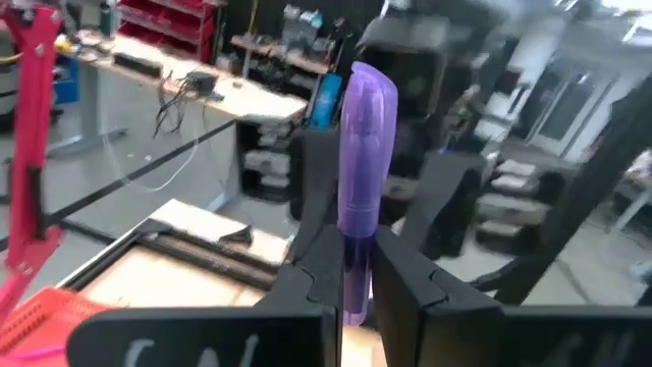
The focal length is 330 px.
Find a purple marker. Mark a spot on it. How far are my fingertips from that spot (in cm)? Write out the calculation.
Where the fingertips would meet: pixel (359, 244), depth ≈ 11.0 cm
Purple marker: pixel (372, 95), depth ≈ 8.0 cm
Ahead = object depth − fingertip depth = 8.0 − 11.0 = -3.0 cm
Right of the fingertips ≈ 0.0 cm
Down from the fingertips ≈ -4.1 cm
Total distance = √(ahead² + right² + down²) = √((-3.0)² + 0.0² + (-4.1)²) = 5.1 cm
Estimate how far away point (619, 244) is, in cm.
415.0
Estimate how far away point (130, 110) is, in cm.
327.9
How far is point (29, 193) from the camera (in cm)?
31.4
